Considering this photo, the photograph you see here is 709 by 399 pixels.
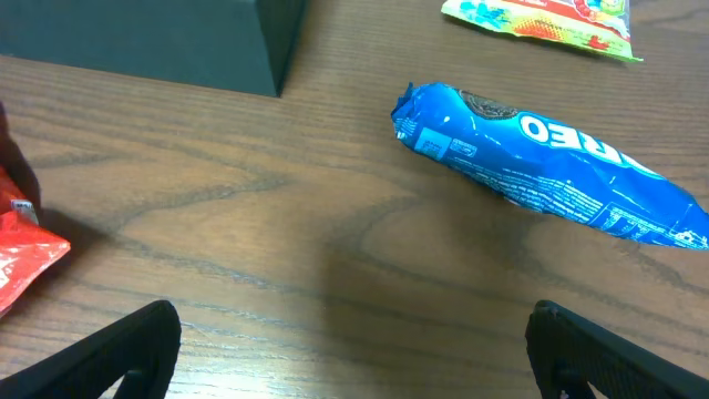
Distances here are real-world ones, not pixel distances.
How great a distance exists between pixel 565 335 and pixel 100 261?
223mm

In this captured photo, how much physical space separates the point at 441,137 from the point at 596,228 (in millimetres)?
114

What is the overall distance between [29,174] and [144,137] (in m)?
0.069

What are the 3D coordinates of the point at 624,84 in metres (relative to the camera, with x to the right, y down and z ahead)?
(0.201, -0.083, 0.262)

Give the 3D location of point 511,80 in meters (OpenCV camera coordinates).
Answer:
(0.116, -0.085, 0.259)

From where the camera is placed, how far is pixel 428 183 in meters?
0.225

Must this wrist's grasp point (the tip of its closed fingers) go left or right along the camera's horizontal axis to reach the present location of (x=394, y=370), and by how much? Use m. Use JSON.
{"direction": "right", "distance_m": 0.023}

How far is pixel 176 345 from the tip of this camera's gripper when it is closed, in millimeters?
47

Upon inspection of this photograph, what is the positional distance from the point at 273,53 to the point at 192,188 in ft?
0.312

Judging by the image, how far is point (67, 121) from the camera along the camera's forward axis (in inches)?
9.07

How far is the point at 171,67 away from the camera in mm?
229

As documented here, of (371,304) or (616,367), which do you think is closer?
(616,367)

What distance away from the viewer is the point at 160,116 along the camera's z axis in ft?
0.769

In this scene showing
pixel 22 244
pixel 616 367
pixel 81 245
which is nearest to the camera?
pixel 616 367

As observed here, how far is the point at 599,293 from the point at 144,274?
0.258 meters

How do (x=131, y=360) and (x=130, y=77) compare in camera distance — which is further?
(x=130, y=77)

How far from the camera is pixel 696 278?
0.210 metres

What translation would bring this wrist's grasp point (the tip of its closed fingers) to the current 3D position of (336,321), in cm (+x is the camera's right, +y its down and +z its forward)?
(-0.8, 3.2, 9.8)

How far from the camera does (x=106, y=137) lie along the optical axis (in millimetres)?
227

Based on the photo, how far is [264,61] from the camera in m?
0.211

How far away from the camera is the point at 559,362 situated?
0.270 feet

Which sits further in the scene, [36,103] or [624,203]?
[36,103]

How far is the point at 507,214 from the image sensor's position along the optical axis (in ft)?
0.722

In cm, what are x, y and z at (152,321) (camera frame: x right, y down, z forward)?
(-4.7, 2.9, 8.4)

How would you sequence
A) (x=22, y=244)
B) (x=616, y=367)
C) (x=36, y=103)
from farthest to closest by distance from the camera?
(x=36, y=103)
(x=22, y=244)
(x=616, y=367)

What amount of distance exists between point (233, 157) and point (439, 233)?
0.135 m

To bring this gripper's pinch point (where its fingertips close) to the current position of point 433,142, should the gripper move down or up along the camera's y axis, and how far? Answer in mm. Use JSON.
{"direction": "up", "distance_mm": 66}
